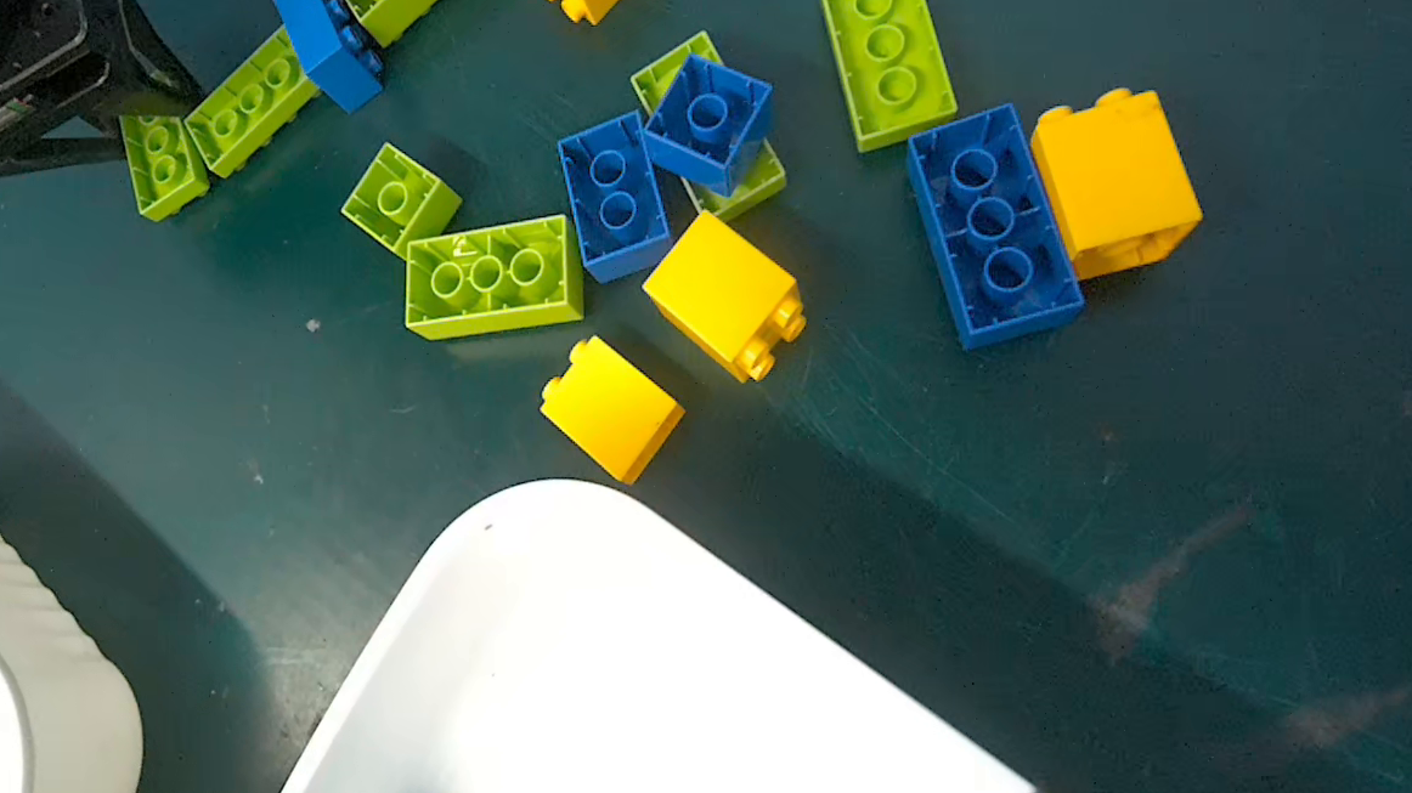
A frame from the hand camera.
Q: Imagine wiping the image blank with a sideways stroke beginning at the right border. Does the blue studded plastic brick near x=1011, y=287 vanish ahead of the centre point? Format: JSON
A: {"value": "yes"}
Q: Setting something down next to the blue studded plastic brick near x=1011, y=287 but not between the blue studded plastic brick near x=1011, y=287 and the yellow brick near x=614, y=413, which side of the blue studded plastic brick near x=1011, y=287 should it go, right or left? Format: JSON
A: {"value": "right"}
